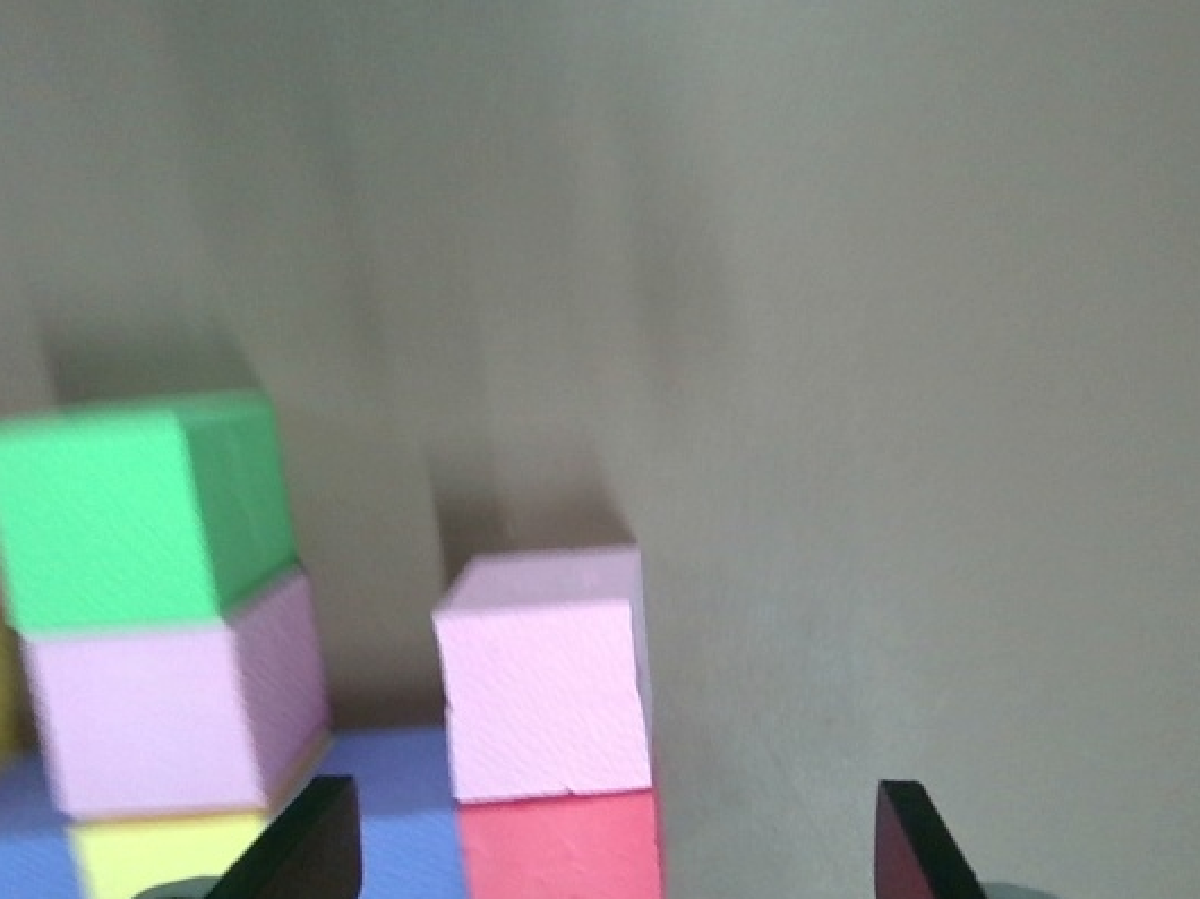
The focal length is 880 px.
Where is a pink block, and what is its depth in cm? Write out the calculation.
Location: (542, 630)
Endpoints: (444, 682), (647, 667)
Size in pixels = √((647 - 444)² + (682 - 667)²) = 204 px
True size ≈ 5.6 cm
Distance from the camera = focal length × true size / size in pixels = 880 × 5.6 / 204 = 24.2 cm
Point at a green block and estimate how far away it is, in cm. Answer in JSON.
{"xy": [134, 512], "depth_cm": 24.6}
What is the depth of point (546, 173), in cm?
28.7
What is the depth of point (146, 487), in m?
0.245
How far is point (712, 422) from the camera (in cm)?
30.5
